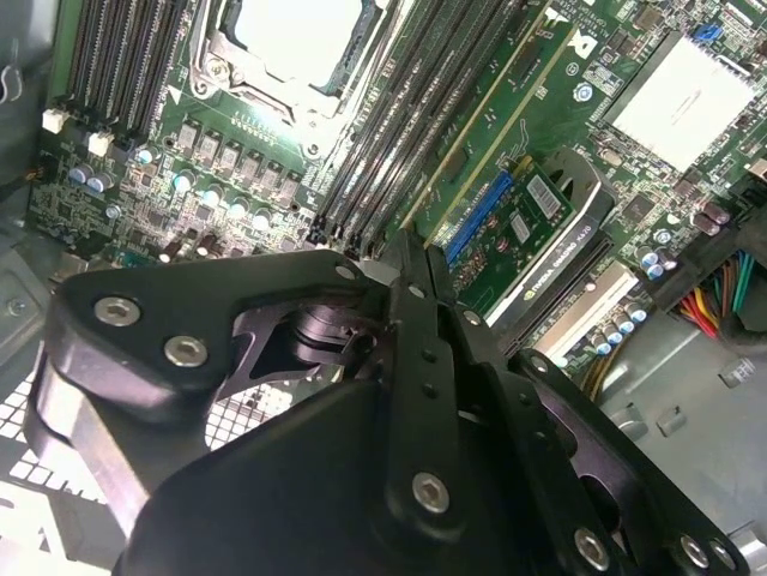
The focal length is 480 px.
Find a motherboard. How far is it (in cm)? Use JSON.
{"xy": [536, 168], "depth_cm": 20.4}
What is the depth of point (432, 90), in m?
0.21
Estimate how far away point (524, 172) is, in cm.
21.3
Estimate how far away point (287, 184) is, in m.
0.23
